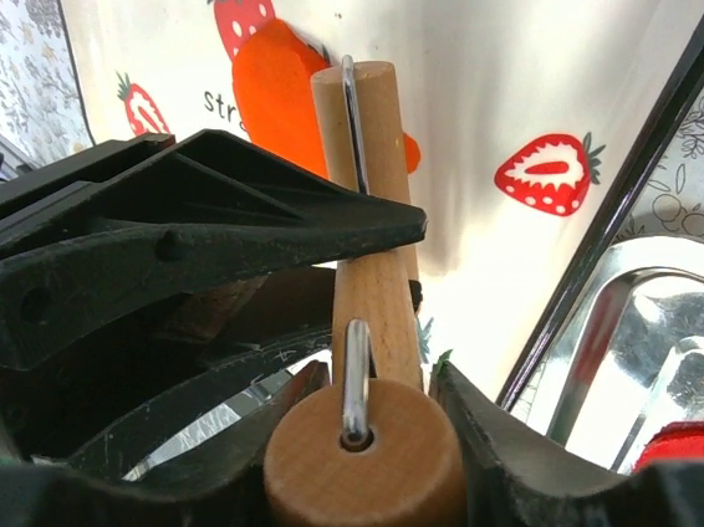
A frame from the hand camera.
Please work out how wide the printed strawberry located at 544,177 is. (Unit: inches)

Approx. 1.1 inches.

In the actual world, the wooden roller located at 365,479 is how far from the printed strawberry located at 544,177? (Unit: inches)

Approx. 6.0 inches.

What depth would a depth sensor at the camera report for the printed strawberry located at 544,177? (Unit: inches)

Approx. 7.8 inches.

